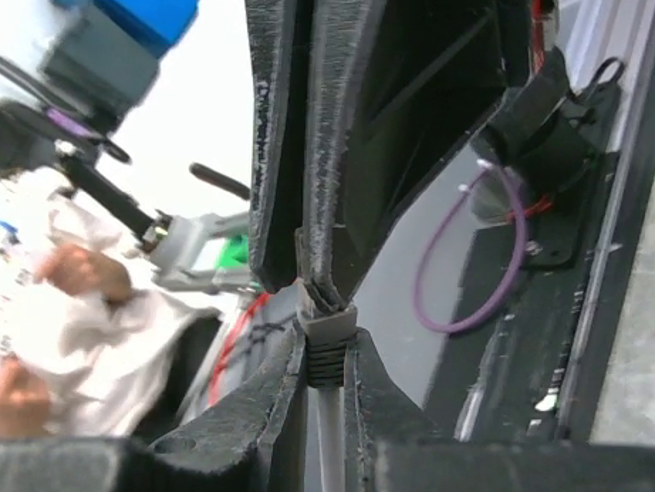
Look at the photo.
Seen from the camera, of pixel (529, 410) and the plug @ (326, 332) the further one is pixel (529, 410).
Depth-wise, pixel (445, 384) exceeds pixel (489, 50) by 334 mm.
Pixel (456, 371) has a depth from the camera of 473 mm.
From the lens, pixel (267, 105) is about 121 mm away.
Pixel (171, 185) is at a depth of 1650 mm.
